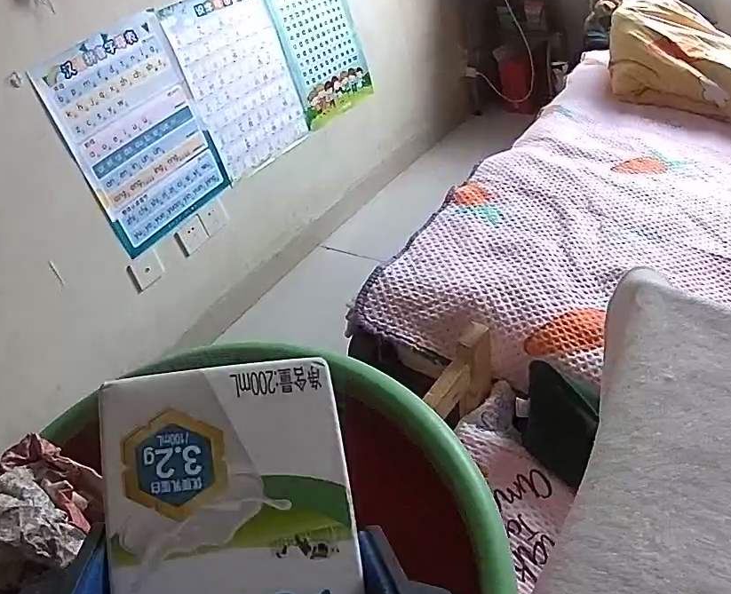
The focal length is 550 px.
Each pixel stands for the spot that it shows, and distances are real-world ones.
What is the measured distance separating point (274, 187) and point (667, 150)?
117.9cm

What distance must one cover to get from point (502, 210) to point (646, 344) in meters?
0.746

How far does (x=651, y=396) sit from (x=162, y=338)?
4.725 feet

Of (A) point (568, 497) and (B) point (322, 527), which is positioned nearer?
(B) point (322, 527)

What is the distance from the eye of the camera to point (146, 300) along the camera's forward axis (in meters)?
1.418

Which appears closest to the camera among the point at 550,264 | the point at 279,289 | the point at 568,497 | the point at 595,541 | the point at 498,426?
the point at 595,541

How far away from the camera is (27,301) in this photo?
3.694 feet

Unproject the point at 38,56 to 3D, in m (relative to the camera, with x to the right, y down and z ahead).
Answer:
(-0.697, -0.602, 1.014)

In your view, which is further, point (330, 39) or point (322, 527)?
point (330, 39)

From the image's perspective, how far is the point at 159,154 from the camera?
1356 mm

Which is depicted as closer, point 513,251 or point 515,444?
point 515,444

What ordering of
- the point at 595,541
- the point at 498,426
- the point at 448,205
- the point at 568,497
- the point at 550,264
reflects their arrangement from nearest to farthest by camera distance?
the point at 595,541
the point at 568,497
the point at 498,426
the point at 550,264
the point at 448,205

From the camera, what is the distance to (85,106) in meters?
1.147

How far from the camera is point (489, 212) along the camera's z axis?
99.5 centimetres

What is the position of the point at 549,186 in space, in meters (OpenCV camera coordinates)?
(0.377, -0.230, 1.051)

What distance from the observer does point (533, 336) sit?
0.750 meters

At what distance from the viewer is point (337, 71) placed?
1.854m

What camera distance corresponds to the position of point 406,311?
2.723 feet

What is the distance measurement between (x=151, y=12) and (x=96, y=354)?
94.5 cm

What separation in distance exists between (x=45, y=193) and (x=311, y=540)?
1283 mm

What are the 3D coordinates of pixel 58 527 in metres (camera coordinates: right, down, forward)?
(-0.091, 0.068, 0.134)

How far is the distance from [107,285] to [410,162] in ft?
4.747

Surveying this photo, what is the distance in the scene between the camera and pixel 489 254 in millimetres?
897
